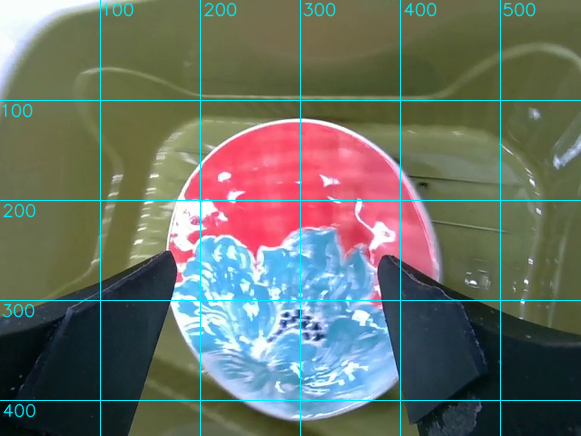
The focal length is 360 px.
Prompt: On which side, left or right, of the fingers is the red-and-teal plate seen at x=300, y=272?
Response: right

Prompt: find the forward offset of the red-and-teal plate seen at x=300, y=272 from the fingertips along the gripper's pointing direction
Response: approx. 3.1 cm

